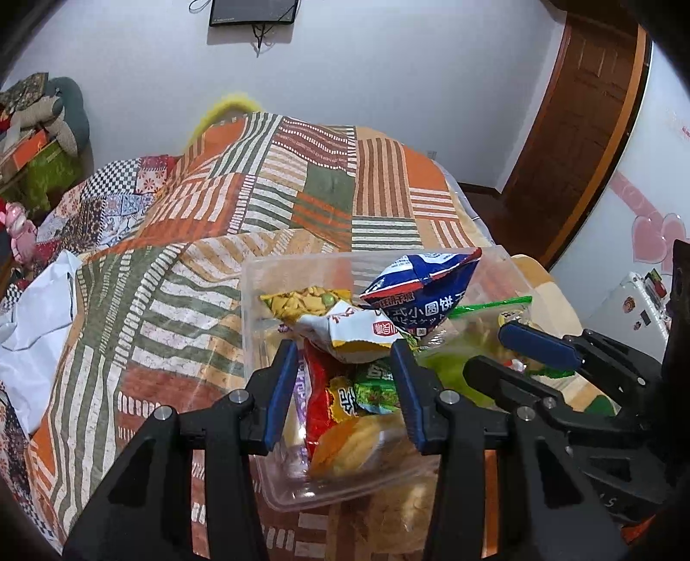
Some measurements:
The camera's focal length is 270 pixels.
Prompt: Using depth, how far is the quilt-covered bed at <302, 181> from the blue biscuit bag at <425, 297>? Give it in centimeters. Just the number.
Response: 36

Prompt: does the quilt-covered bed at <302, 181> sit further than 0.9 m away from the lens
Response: no

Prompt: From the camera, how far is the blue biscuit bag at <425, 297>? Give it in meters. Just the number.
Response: 0.18

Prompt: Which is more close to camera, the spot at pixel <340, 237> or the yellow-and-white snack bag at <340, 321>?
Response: yellow-and-white snack bag at <340, 321>

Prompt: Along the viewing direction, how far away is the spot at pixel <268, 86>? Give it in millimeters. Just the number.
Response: 1020

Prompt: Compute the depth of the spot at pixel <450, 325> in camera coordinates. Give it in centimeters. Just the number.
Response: 20

